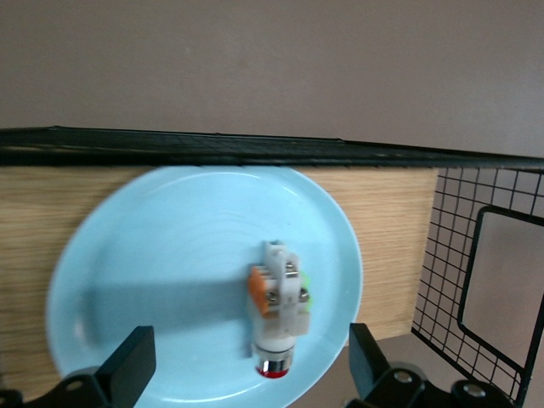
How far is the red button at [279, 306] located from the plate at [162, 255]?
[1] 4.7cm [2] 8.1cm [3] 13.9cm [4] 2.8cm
[2] 8.1cm
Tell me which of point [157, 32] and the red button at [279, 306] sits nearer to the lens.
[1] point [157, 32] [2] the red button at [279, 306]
[2] the red button at [279, 306]
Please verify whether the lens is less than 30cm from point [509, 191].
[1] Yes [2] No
[2] No
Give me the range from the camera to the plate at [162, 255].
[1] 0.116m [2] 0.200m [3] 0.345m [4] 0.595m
[2] 0.200m
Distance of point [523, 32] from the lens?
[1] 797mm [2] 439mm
[2] 439mm
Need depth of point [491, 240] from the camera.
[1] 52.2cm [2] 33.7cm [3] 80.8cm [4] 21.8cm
[1] 52.2cm
